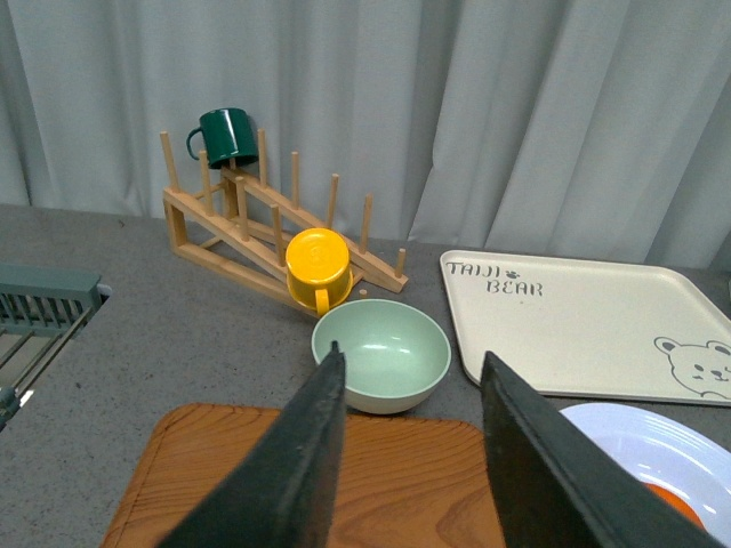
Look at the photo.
Input: The spot at (147, 72) and the plate at (651, 446): distance? Report lengths in inches. Tell me briefly.
Output: approx 29.1 inches
Input: the depth at the wooden board at (377, 481)? Report lengths in inches. Tell me briefly.
Output: Roughly 14.8 inches.
Input: Which object lies further away from the lens, the spot at (147, 72) or the spot at (711, 525)? Tell me briefly.
Output: That's the spot at (147, 72).
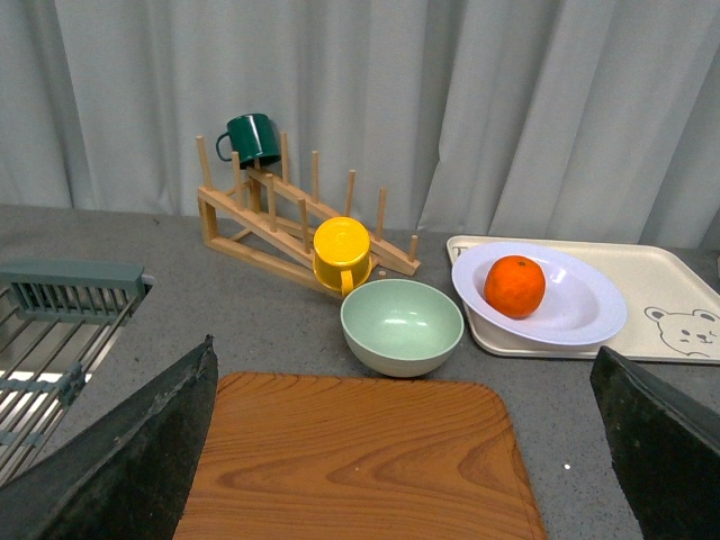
Input: The cutting board at (360, 450) and the spot at (644, 127): distance? Report lengths in inches. Tell me briefly.
Output: approx 25.1 inches
Input: the depth at the spot at (644, 127)? Report lengths in inches. Tell me briefly.
Output: Roughly 26.7 inches.
Input: Which object lies further away from the lens, the spot at (667, 232) or the cutting board at (360, 450)? Tell me briefly.
Output: That's the spot at (667, 232).
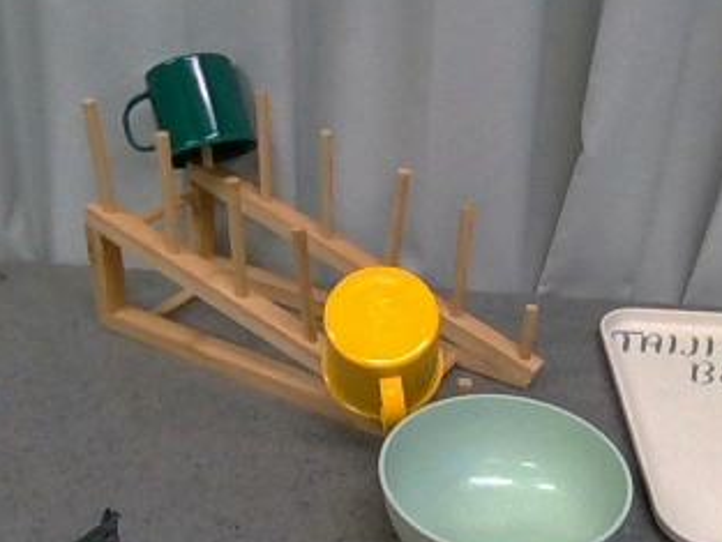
Input: The spot at (328, 471) and the spot at (510, 460): distance? Report lengths in inches. Tell me briefly.
Output: approx 4.5 inches
Input: the depth at the spot at (328, 471)? Report lengths in inches. Tell me briefly.
Output: Roughly 22.5 inches.
Input: Which object lies further away from the lens, the spot at (510, 460) or the spot at (552, 282)? Tell me briefly.
Output: That's the spot at (552, 282).
